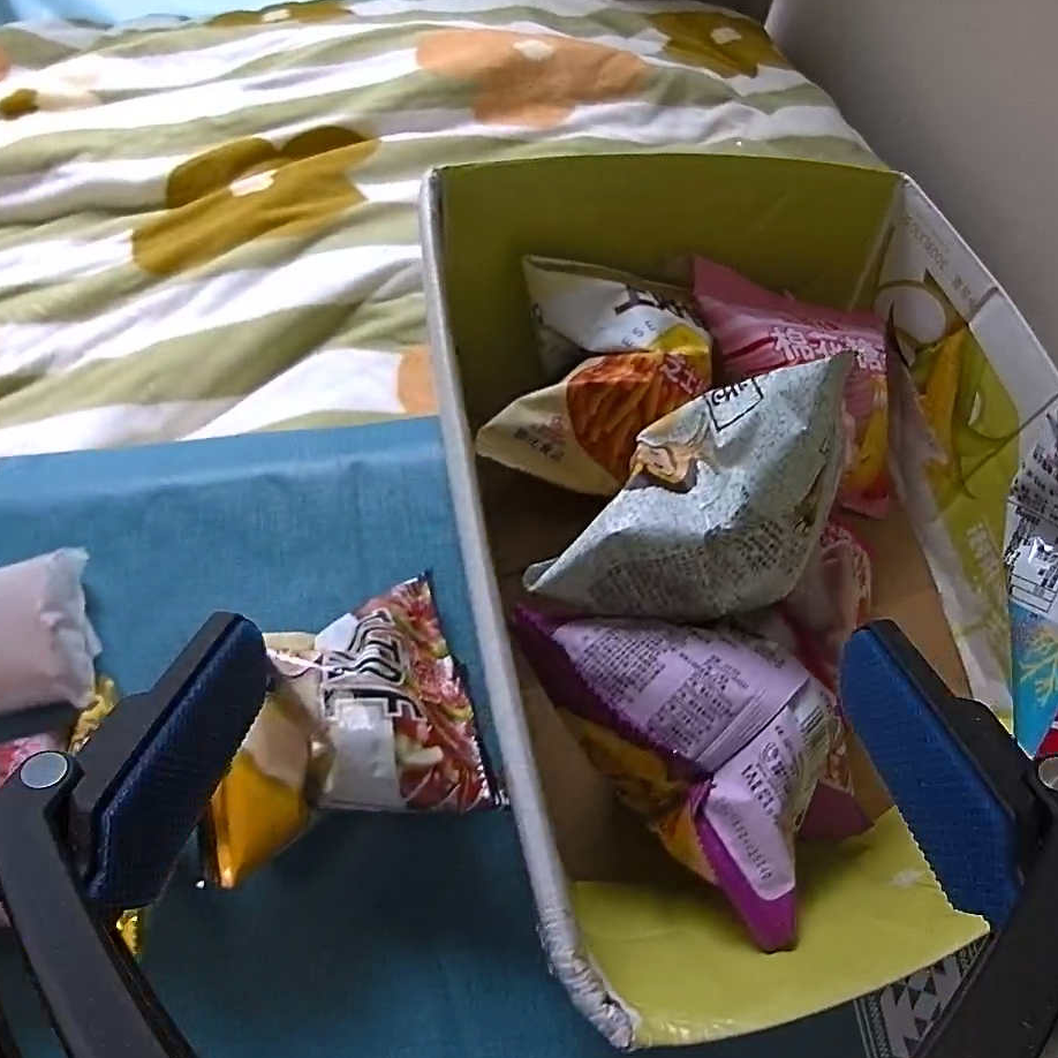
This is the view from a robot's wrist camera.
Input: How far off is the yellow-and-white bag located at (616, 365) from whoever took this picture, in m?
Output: 0.276 m
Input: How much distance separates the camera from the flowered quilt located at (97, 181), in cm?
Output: 64.6 cm
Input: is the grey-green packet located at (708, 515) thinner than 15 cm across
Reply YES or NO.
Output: YES
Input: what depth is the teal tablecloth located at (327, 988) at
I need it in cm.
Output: 20.0 cm
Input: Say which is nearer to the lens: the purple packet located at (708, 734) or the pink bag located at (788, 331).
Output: the purple packet
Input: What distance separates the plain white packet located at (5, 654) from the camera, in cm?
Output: 22.2 cm
